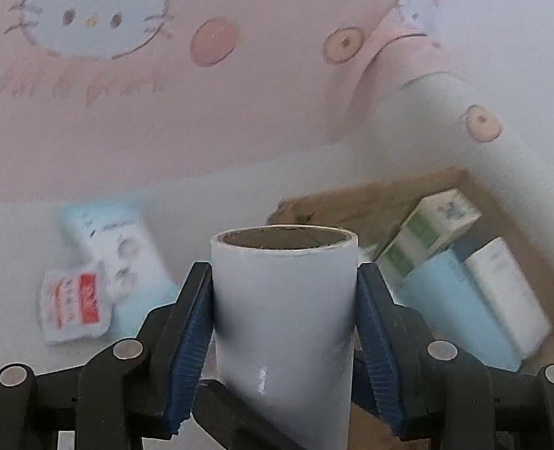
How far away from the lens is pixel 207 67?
0.500 metres

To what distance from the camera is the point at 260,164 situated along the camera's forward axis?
1.942ft

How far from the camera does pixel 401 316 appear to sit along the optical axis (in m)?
0.096

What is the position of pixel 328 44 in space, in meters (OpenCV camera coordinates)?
(0.078, -0.277, 0.574)

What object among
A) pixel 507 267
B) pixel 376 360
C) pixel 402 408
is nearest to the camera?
pixel 402 408

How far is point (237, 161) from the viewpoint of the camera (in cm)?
57.2

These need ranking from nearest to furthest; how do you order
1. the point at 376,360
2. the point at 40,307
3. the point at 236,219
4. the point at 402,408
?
the point at 402,408 < the point at 376,360 < the point at 40,307 < the point at 236,219

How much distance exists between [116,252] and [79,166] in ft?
0.471

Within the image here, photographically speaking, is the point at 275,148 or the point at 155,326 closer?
the point at 155,326

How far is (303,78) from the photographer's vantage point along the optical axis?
0.584 m

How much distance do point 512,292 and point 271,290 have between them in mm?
399

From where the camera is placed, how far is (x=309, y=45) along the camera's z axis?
0.560 metres

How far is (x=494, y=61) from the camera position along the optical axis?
1.788 ft

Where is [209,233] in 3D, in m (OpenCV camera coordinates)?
(-0.082, 0.011, 0.485)

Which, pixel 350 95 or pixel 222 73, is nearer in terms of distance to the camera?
pixel 222 73

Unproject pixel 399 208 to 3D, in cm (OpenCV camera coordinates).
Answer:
(12.3, -1.5, 39.3)

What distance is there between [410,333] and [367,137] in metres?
0.547

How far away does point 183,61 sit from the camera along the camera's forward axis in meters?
0.477

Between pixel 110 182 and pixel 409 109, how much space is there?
1.356ft

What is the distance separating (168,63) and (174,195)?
16.9 centimetres

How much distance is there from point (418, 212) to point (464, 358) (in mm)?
359

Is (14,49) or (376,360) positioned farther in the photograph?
(14,49)

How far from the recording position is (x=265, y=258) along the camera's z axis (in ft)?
0.332
